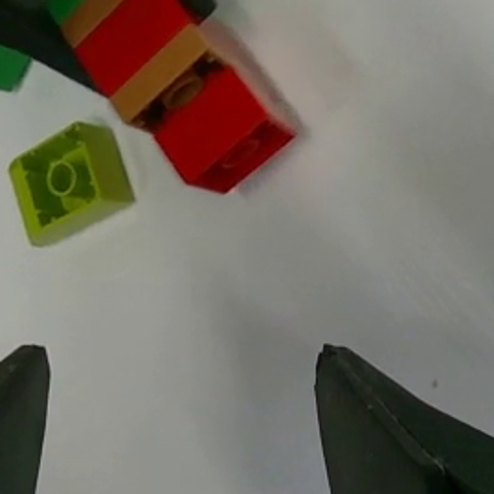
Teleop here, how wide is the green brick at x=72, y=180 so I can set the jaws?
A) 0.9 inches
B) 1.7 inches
B)
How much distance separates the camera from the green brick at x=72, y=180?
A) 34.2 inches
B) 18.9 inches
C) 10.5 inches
C)
